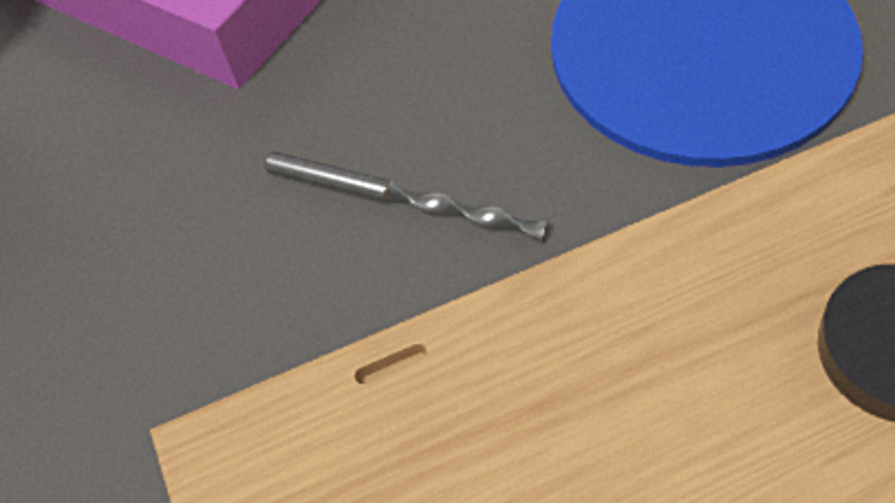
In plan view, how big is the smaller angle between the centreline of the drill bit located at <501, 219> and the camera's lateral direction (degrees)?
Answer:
21 deg.
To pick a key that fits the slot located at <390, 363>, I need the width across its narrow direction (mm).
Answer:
5 millimetres.
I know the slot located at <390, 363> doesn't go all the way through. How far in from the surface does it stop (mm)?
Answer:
5 millimetres.
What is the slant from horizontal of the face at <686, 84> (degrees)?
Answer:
0 deg.
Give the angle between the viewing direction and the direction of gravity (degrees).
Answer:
34 deg.
